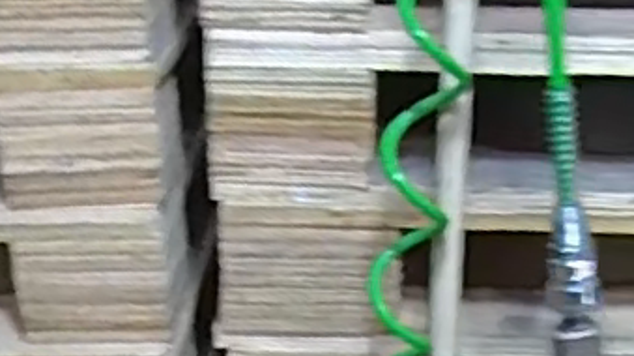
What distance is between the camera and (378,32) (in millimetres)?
792

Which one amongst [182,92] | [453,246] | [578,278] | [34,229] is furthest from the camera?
[182,92]

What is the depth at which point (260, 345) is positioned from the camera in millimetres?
854

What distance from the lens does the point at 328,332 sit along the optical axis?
84.4cm

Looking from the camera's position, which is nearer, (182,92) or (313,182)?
(313,182)

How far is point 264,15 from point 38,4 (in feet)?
0.537

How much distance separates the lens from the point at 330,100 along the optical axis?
0.804m

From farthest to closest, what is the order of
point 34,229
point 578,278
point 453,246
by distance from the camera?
1. point 34,229
2. point 453,246
3. point 578,278

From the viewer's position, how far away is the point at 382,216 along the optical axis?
81.7 centimetres

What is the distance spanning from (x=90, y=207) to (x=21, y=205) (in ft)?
0.181

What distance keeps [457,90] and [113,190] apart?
29.8 cm

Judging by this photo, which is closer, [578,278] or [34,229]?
[578,278]

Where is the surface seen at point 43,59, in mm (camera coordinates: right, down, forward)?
(-198, -85, 806)

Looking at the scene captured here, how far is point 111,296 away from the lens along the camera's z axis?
874mm

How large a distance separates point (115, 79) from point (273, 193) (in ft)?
0.471

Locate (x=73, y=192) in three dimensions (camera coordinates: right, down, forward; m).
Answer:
(-0.190, 0.011, 0.863)

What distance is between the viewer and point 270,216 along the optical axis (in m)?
0.824

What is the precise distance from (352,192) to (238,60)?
0.425 feet

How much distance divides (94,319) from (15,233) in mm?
96

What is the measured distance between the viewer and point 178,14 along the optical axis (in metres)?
0.893

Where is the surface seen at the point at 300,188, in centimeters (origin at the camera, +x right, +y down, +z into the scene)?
(-1.3, 0.8, 81.6)

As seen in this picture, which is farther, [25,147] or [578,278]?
[25,147]

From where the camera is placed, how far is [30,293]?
87.4 centimetres
